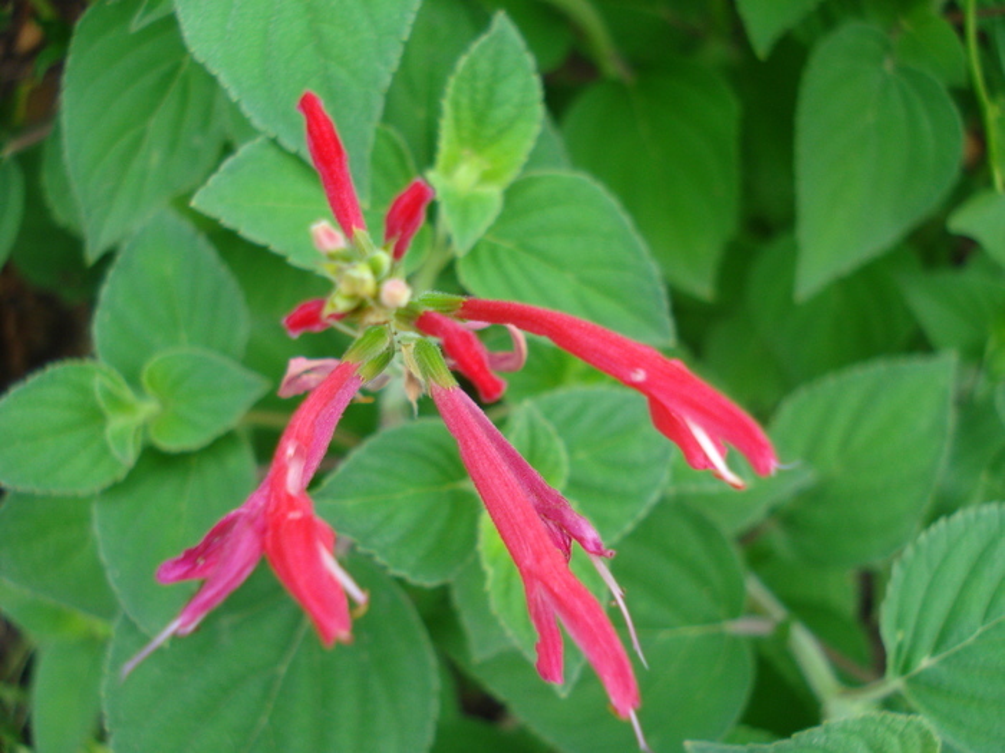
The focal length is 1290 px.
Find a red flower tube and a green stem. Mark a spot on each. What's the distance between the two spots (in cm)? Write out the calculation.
Red flower tube: pixel (652, 379), depth ≈ 11.9 cm
Green stem: pixel (798, 644), depth ≈ 17.9 cm
Gap in the image plane ≈ 4.6 cm
Depth gap = 17.9 - 11.9 = 6.0 cm
Total distance = sqrt(gap in the image plane^2 + depth gap^2) = sqrt(4.6^2 + 6.0^2) = 7.6 cm
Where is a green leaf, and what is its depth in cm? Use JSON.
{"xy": [867, 154], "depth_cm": 18.8}
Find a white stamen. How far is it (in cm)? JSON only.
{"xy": [620, 603], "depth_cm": 12.1}
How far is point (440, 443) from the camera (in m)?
0.155
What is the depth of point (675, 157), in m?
0.211
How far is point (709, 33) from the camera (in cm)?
22.3
